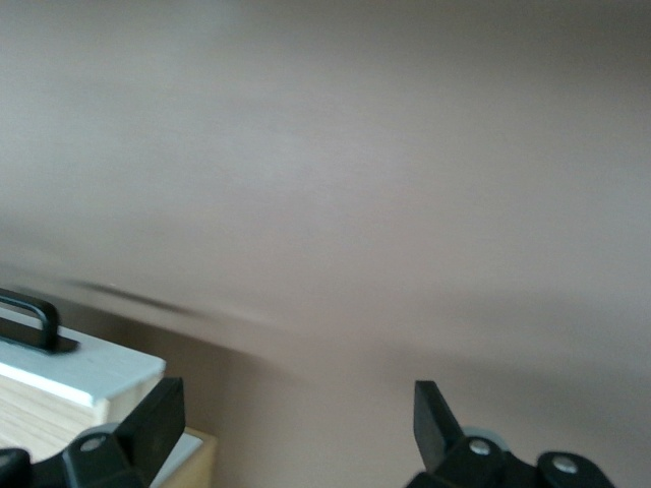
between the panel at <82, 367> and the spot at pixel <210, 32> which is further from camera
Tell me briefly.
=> the spot at pixel <210, 32>
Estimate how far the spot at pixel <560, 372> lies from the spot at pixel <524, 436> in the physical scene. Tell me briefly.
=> Best guess: 7.3 centimetres.
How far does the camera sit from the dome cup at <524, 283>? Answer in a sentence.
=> I don't see any dome cup in this image.
